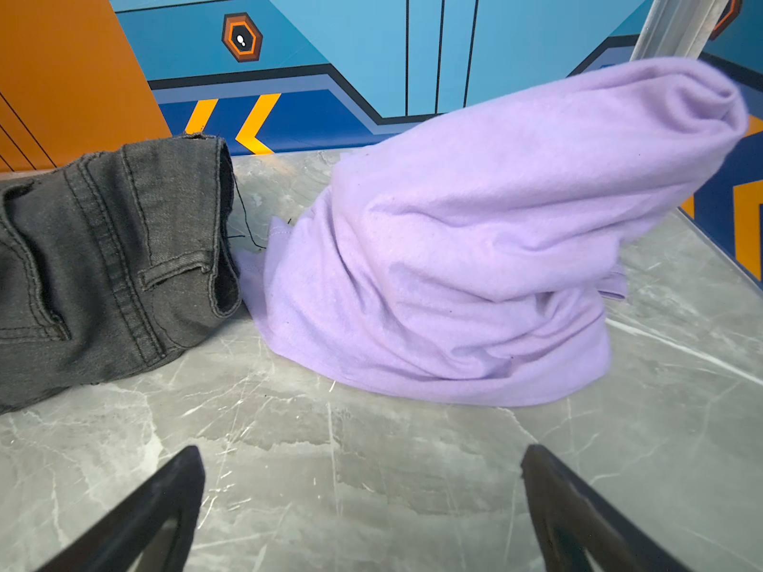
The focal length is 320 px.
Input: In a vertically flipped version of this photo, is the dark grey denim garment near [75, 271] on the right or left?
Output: left
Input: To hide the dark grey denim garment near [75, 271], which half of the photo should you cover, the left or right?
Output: left
